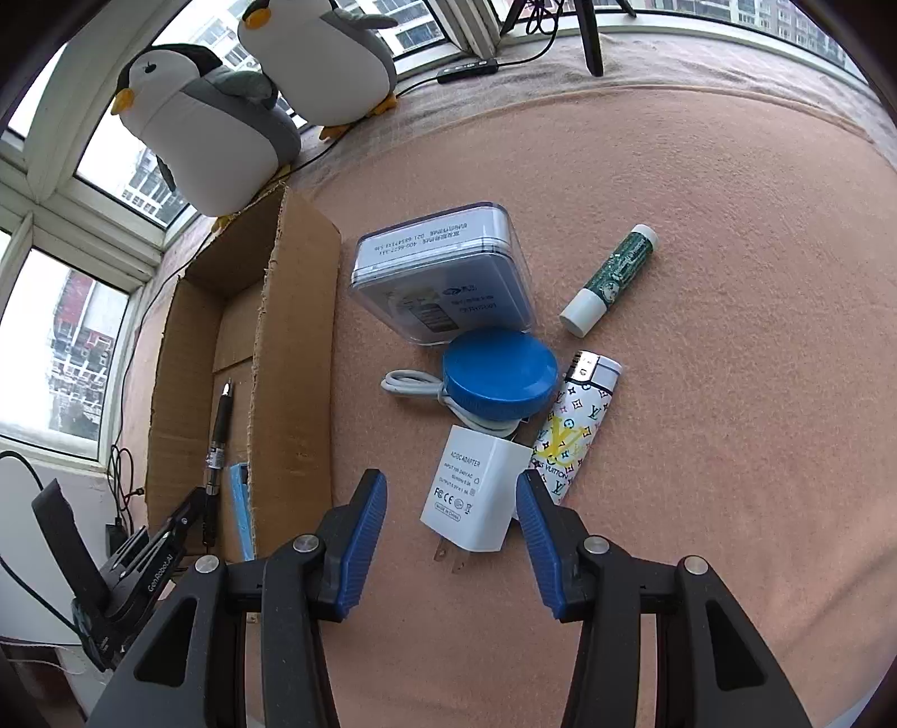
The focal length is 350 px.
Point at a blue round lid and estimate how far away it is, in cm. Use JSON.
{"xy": [496, 372], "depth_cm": 14.1}
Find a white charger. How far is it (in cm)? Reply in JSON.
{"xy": [468, 507], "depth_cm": 12.9}
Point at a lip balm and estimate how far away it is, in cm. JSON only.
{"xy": [596, 297], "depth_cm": 14.5}
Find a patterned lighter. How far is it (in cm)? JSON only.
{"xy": [565, 438], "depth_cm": 14.0}
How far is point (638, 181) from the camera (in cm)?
16.4
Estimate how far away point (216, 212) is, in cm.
33.9
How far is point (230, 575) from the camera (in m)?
0.07
